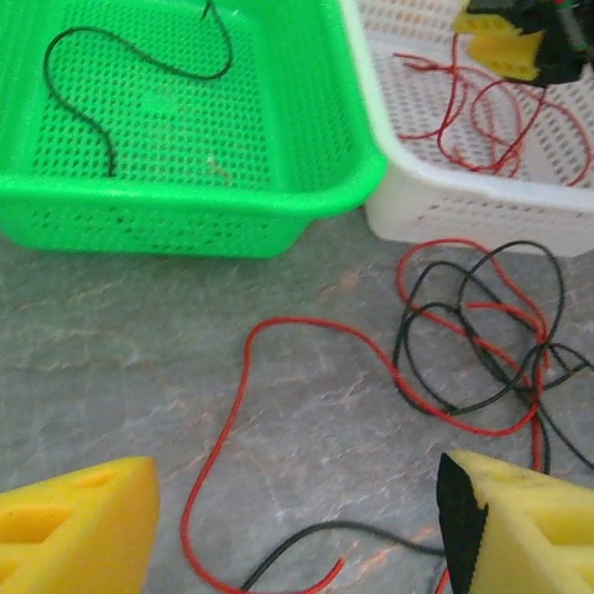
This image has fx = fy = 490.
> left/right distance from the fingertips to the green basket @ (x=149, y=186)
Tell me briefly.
Roughly 7.0 centimeters to the left for the green basket @ (x=149, y=186).
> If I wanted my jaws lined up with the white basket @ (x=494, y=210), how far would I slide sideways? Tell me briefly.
13.1 centimeters to the right, approximately.
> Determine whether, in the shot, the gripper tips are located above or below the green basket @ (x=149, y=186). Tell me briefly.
The gripper tips appear below the green basket @ (x=149, y=186) in the shot.
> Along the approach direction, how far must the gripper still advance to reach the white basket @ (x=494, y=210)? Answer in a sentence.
It's 24.7 centimeters.
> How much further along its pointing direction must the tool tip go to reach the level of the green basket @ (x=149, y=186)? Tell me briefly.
Approximately 15.9 centimeters.
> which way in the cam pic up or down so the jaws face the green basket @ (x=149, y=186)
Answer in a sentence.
Go up.
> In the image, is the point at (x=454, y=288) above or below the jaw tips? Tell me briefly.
The point at (x=454, y=288) appears above the jaw tips in the image.
